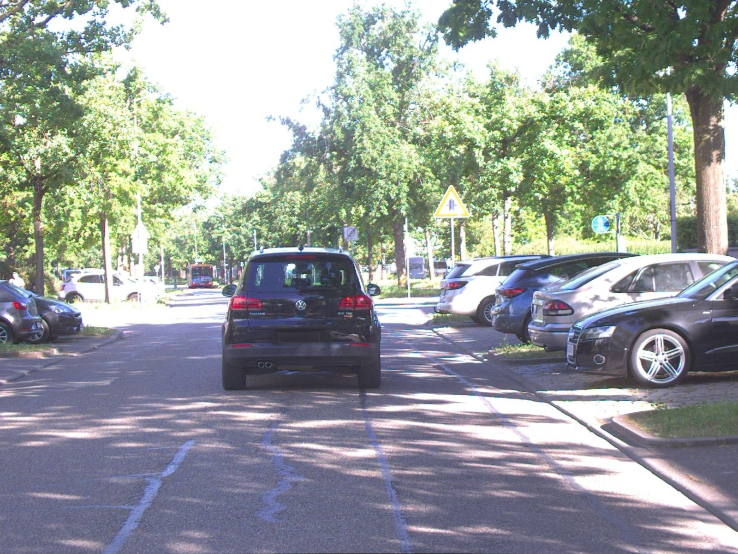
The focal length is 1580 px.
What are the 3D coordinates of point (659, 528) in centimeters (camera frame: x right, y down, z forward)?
(166, 143, 906)

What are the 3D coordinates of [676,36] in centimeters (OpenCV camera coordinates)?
(431, -335, 2214)

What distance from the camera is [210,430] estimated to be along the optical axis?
14108 millimetres

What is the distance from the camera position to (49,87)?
3396 cm

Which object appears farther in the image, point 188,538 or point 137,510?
point 137,510

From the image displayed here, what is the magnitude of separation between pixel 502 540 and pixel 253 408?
7.67m

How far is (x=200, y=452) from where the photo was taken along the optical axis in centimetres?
1246

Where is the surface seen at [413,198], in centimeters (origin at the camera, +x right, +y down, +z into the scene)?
(180, -312, 6330)

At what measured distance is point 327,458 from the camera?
39.9 feet

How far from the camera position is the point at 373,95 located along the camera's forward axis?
62.4 metres

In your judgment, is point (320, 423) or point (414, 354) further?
point (414, 354)

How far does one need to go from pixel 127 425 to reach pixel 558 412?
4.23 m

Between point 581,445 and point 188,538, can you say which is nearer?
point 188,538

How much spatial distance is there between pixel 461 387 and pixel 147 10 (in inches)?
575

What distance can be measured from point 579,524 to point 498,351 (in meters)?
16.1

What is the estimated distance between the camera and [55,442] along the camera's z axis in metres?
13.9

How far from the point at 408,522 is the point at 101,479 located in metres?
2.99

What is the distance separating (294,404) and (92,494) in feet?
20.2

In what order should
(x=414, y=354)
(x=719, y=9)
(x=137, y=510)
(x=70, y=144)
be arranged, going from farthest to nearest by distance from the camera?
(x=70, y=144)
(x=414, y=354)
(x=719, y=9)
(x=137, y=510)

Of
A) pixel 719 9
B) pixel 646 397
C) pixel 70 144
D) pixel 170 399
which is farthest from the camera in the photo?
pixel 70 144

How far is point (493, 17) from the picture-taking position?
2611cm

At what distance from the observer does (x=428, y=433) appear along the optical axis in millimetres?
13734

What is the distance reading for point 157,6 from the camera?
30.8 m
